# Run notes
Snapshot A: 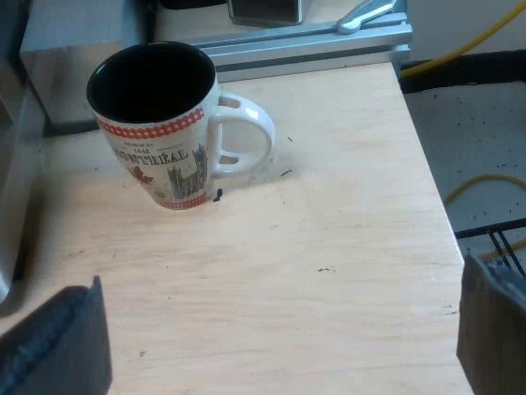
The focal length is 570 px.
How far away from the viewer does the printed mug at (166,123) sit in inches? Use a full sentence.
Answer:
Along the camera's viewing axis, the printed mug at (166,123) is 13.6 in out.
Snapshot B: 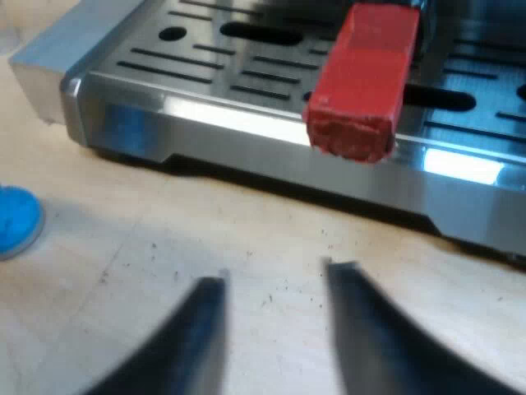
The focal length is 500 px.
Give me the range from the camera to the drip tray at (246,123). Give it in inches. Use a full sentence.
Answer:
The distance between the camera and the drip tray at (246,123) comes out to 10.8 in.
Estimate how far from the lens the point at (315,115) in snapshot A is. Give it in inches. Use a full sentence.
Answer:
The estimated depth of the point at (315,115) in snapshot A from the camera is 19.0 in.
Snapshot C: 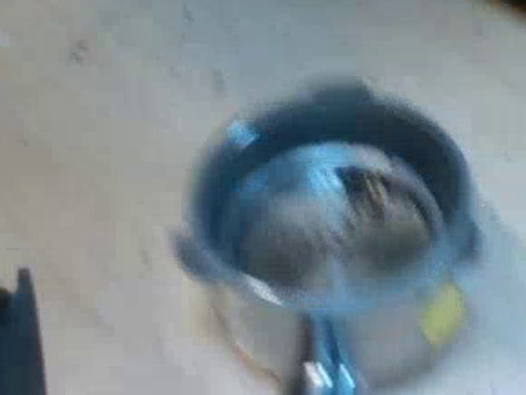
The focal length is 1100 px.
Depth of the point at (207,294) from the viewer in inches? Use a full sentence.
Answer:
The distance between the lens and the point at (207,294) is 10.3 in.
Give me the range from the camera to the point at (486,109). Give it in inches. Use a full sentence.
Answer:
The point at (486,109) appears at a camera distance of 11.5 in.
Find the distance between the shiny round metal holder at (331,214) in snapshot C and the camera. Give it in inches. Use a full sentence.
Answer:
Judging by eye, the shiny round metal holder at (331,214) in snapshot C is 10.0 in from the camera.
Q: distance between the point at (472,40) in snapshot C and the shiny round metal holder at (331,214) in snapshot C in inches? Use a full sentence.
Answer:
Measured in 3D, the distance from the point at (472,40) in snapshot C to the shiny round metal holder at (331,214) in snapshot C is 3.2 in.
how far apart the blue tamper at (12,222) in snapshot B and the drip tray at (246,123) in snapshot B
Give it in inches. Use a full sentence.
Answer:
The blue tamper at (12,222) in snapshot B and the drip tray at (246,123) in snapshot B sit about 5.8 in from each other.
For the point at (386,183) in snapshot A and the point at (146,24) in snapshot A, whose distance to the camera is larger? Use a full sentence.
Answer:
Comparing the point at (386,183) in snapshot A with the point at (146,24) in snapshot A, the object at greater depth is the point at (146,24) in snapshot A.
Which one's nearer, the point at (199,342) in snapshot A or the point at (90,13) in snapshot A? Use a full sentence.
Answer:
Between the point at (199,342) in snapshot A and the point at (90,13) in snapshot A, the one that comes first in depth is the point at (199,342) in snapshot A.
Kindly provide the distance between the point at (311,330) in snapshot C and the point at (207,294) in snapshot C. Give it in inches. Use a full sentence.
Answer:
From the point at (311,330) in snapshot C to the point at (207,294) in snapshot C it is 1.9 in.
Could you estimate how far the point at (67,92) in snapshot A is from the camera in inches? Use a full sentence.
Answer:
The depth of the point at (67,92) in snapshot A is 18.2 in.
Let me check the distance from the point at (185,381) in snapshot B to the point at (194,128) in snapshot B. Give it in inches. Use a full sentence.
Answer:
The 3D distance between the point at (185,381) in snapshot B and the point at (194,128) in snapshot B comes to 8.7 in.
